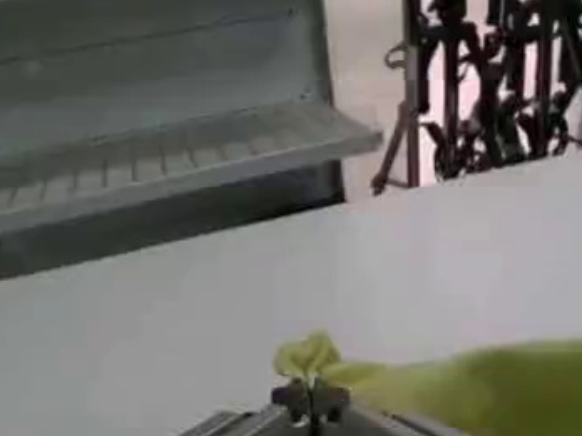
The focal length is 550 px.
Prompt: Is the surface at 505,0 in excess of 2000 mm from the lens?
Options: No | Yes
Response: No

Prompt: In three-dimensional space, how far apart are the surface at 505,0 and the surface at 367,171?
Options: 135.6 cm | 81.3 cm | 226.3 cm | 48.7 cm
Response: 48.7 cm

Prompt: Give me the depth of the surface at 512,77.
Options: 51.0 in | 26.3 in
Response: 51.0 in

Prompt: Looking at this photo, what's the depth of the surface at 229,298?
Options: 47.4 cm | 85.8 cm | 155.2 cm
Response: 47.4 cm

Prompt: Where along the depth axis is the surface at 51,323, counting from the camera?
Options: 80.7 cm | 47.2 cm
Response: 47.2 cm

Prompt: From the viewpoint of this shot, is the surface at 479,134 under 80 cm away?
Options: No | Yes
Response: No

